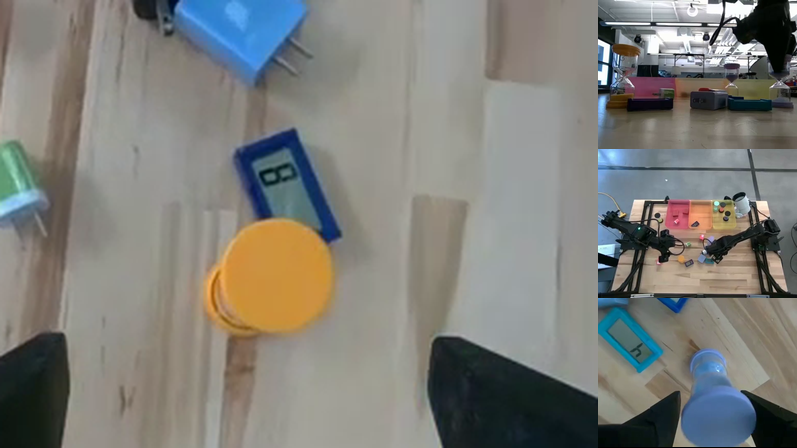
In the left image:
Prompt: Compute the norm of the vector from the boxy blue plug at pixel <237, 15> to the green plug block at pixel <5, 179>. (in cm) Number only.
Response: 14.4

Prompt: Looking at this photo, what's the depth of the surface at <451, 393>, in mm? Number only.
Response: 103

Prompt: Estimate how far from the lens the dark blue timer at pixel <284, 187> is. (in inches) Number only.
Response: 13.8

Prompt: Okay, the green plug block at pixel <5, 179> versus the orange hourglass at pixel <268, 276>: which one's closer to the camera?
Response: orange hourglass

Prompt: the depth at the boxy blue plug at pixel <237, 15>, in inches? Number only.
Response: 13.6

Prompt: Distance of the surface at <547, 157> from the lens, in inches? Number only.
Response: 15.6

